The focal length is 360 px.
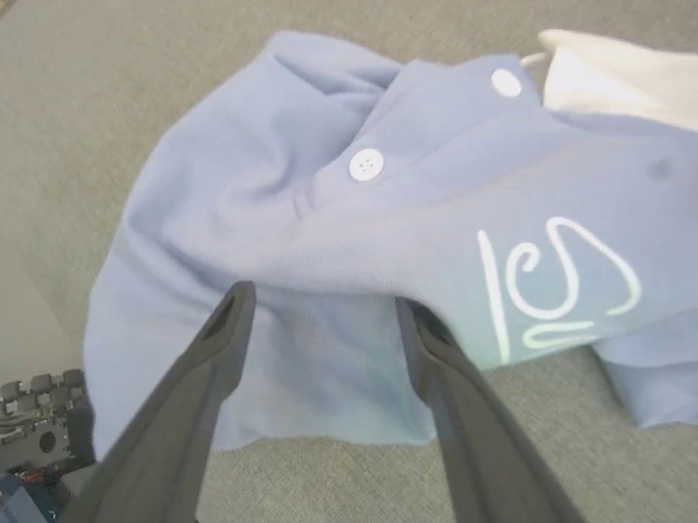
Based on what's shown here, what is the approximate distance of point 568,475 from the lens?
14.3 cm

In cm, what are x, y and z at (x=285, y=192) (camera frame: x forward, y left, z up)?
(13.9, 2.5, 2.7)

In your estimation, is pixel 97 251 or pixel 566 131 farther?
pixel 97 251

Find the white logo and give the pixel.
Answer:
(555,280)

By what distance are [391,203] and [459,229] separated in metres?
0.026

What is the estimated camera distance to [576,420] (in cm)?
14.6

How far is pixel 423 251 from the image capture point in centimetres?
9.9

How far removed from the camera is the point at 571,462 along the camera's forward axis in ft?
0.471

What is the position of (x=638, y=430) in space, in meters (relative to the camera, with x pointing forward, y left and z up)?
(0.143, -0.109, -0.064)

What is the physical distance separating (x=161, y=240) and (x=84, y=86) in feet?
0.636

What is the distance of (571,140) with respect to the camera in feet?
0.375

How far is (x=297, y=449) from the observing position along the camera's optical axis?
0.530 ft

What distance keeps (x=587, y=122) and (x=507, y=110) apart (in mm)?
24

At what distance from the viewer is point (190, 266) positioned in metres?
0.135

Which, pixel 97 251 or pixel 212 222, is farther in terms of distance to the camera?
pixel 97 251

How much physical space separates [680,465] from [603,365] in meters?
0.043

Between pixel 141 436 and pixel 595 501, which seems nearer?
pixel 141 436

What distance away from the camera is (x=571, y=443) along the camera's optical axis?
0.475 ft
